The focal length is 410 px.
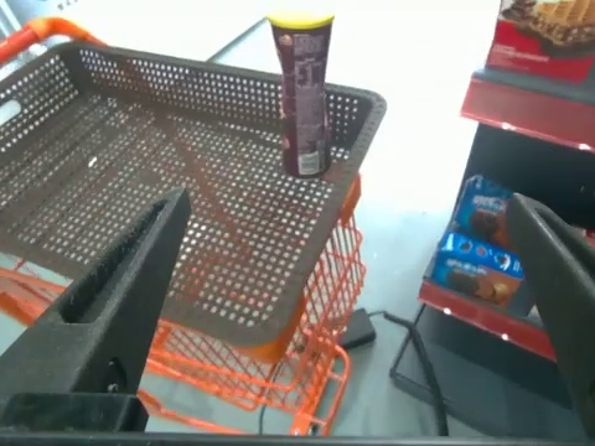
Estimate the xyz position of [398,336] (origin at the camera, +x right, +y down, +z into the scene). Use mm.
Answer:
(269, 299, 1066)

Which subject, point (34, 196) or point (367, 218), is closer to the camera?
point (34, 196)

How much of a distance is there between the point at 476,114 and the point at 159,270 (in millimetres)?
416

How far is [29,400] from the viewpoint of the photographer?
65 millimetres

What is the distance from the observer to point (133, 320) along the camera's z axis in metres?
0.091

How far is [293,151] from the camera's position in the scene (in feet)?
1.534

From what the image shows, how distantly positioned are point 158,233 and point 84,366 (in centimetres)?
4.1

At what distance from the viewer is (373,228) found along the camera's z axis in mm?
1349

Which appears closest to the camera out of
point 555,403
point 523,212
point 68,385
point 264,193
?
point 68,385

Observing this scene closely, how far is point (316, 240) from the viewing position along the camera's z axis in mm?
370

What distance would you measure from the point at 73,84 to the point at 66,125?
0.265 feet

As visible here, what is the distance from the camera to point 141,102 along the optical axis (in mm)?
629

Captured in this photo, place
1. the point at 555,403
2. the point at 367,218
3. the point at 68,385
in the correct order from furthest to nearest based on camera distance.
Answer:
1. the point at 367,218
2. the point at 555,403
3. the point at 68,385

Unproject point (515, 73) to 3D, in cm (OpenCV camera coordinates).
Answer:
(22.8, -15.6, 41.7)

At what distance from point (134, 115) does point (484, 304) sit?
62.3 centimetres

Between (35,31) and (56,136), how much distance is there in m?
0.159

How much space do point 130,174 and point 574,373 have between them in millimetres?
539

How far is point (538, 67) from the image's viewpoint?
402mm

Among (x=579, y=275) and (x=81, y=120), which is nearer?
(x=579, y=275)

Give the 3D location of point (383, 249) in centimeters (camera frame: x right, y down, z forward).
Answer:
(27.8, 8.4, 129.3)

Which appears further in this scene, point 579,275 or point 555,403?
point 555,403

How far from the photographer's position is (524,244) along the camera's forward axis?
113 millimetres

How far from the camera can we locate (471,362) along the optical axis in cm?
93.2
